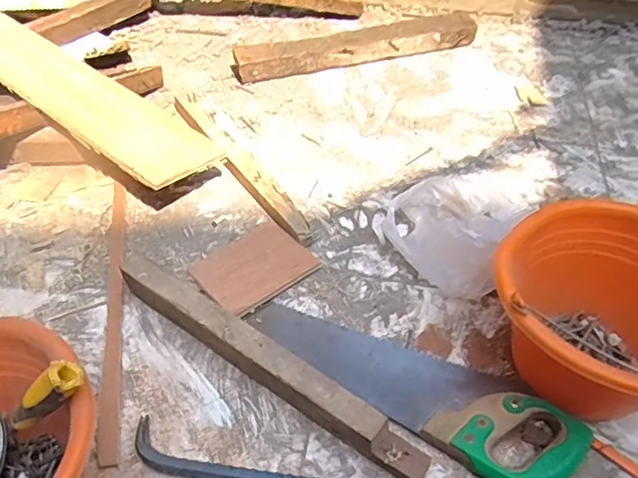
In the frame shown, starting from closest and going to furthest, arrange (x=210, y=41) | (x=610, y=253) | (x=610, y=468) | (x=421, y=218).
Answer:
(x=610, y=468), (x=610, y=253), (x=421, y=218), (x=210, y=41)

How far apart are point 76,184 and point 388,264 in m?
0.55

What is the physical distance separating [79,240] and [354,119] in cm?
55.4

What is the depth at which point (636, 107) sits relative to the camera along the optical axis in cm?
112.4

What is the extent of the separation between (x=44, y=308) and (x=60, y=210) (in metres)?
0.20

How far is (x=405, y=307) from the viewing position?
761mm

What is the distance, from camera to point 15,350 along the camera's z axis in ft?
1.78

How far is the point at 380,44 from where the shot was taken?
1223 mm

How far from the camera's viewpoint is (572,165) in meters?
0.98

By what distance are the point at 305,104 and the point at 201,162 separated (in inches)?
13.81

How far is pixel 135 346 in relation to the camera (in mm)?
711

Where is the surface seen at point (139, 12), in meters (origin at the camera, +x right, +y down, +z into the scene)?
(-0.436, -0.549, 1.337)

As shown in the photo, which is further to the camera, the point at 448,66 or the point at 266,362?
the point at 448,66

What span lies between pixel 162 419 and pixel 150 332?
0.13m

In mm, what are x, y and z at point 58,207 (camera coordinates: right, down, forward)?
(-430, -51, 895)

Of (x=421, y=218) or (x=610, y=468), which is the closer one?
(x=610, y=468)

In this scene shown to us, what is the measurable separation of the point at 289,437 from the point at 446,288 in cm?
29.9

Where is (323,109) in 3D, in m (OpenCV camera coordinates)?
(0.009, -0.260, 1.116)

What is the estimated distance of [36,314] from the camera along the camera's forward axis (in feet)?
2.45

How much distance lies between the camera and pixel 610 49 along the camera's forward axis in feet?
4.23

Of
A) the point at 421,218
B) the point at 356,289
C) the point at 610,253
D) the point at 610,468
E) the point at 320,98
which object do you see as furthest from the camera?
the point at 320,98

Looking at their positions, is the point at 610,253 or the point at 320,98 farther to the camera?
the point at 320,98

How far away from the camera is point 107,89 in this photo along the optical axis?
94.8 centimetres
